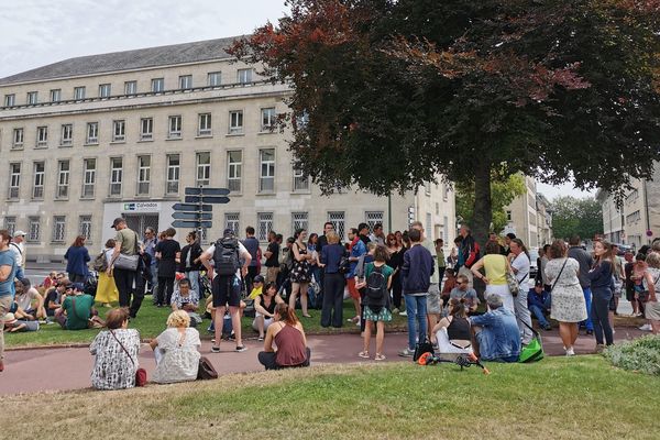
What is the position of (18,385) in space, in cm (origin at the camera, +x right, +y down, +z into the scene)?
(-426, 226, 672)

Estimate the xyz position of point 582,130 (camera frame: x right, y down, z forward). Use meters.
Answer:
(5.95, -2.11, 11.60)

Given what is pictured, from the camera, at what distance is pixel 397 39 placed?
1195 cm

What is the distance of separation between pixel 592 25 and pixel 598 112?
2032 mm

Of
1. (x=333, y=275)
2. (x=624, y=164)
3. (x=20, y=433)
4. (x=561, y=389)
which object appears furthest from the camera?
(x=624, y=164)

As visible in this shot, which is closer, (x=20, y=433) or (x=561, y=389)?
(x=20, y=433)

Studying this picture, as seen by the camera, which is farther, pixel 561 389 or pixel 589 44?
pixel 589 44

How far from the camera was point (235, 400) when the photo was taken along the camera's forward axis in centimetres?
527

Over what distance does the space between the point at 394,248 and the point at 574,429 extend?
22.5 feet

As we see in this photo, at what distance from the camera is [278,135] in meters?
38.3

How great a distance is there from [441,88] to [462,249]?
400 centimetres

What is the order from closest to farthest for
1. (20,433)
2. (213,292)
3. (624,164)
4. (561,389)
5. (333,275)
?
(20,433) < (561,389) < (213,292) < (333,275) < (624,164)

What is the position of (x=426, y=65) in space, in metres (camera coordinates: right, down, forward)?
(2.05, -3.29, 10.47)

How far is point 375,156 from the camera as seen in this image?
41.7ft

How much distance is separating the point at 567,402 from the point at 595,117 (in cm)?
852

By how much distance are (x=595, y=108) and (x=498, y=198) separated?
41.1 meters

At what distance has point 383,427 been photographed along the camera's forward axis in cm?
448

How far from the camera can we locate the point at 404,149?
11.3 meters

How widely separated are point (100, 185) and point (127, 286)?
3475cm

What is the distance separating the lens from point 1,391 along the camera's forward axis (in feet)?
21.1

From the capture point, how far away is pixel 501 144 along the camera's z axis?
11.3 m

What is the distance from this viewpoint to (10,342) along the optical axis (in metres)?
9.40

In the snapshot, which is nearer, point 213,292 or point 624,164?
point 213,292
